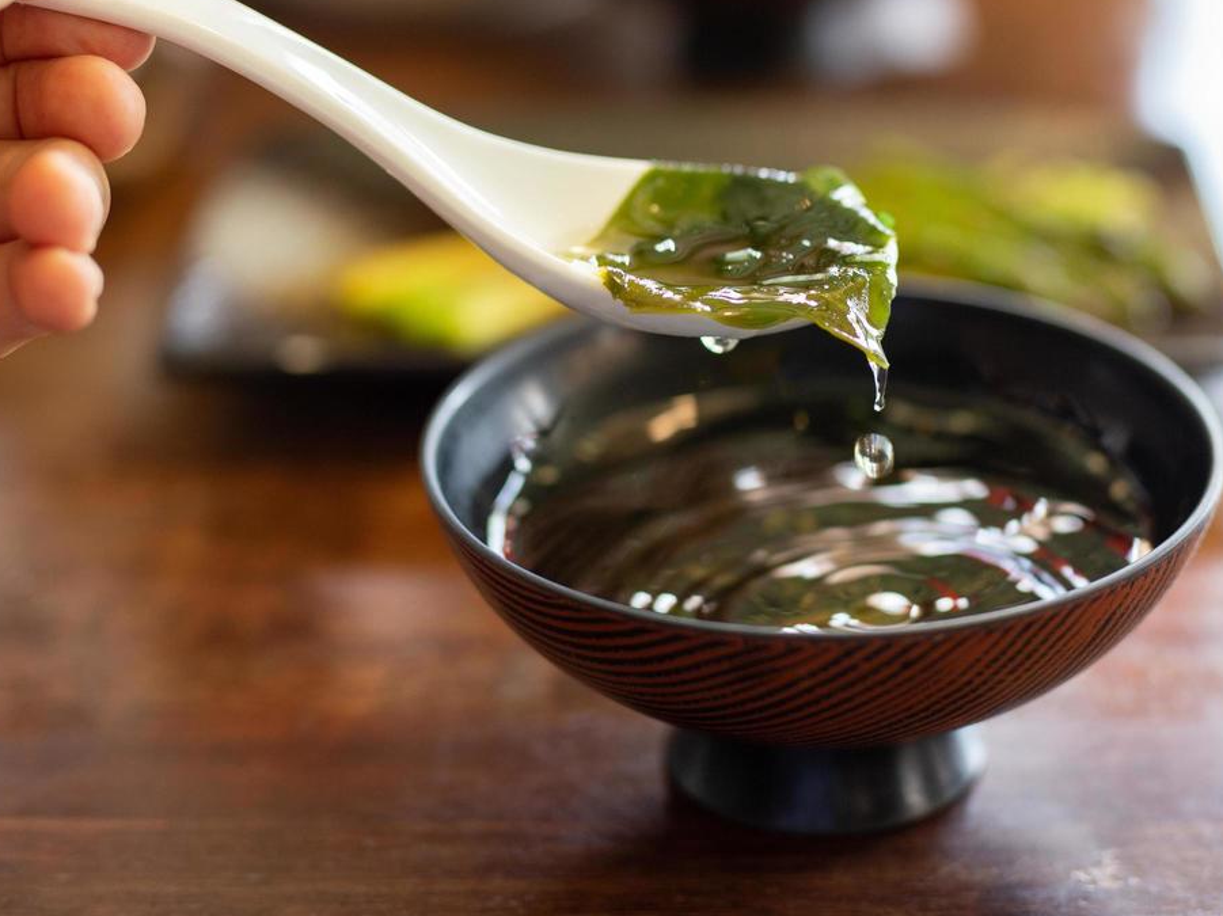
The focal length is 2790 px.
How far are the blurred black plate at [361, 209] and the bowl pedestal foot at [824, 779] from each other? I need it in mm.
approx 241 mm
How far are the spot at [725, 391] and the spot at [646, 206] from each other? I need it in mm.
approx 35 mm
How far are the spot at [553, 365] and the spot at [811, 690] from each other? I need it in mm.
approx 89 mm
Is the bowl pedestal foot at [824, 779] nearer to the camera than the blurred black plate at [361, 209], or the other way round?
The bowl pedestal foot is the nearer one.
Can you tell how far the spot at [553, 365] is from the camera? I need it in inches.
That's 16.6 in.
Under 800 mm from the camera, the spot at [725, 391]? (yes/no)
Yes
